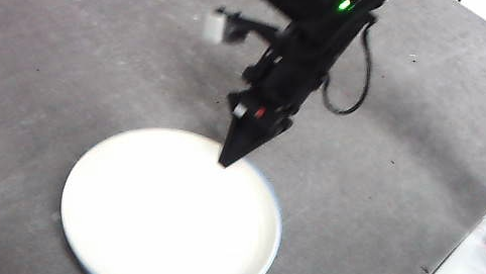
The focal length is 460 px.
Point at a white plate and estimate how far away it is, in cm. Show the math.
Position in the image: (164, 218)
Edge pixels: (62, 221), (281, 221)
Size in the image = 281 − 62 = 219 px
Physical size ≈ 22.0 cm
Depth = focal length × physical size ÷ size in the image = 460 × 22.0 ÷ 219 = 46.2 cm
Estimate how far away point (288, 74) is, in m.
0.408
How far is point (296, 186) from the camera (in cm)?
55.4
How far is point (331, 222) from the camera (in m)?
0.532
